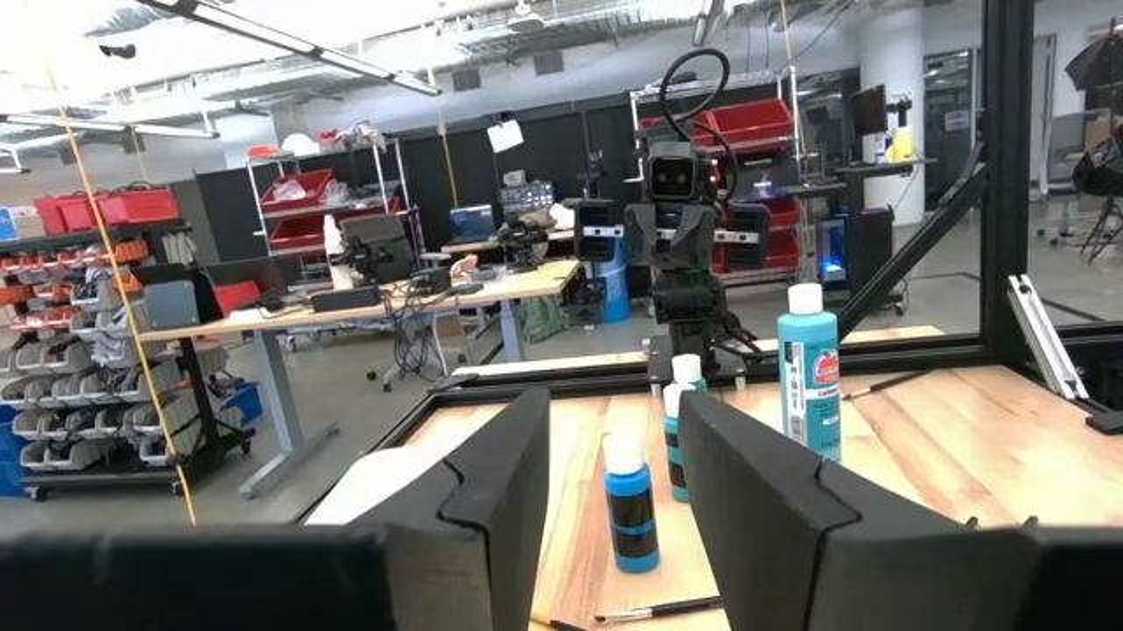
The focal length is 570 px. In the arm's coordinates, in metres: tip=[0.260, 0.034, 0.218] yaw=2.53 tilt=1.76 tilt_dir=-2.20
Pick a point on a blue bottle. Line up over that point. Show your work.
Blue bottle: at (630, 502)
Going straight down, the gripper lands: below the picture
Error right in the picture: about 0.014 m
Error up in the picture: about 0.267 m
Picture right, in the arm's axes = (cos(yaw), sin(yaw)) = (cos(2.53), sin(2.53)) = (-0.819, 0.574)
Picture up, in the arm's axes = (-sin(yaw), cos(yaw)) = (-0.574, -0.819)
Move = error right * picture right + error up * picture up = 0.014 * (-0.819, 0.574) + 0.267 * (-0.574, -0.819) = (-0.165, -0.211) m
Target = tip + move = (0.260, 0.034) + (-0.165, -0.211) = (0.095, -0.177) m
Length of the move = sqrt((-0.165)^2 + (-0.211)^2) = 0.268 m
Lined up already (within 0.02 m)? 0.268 >= 0.02, so no
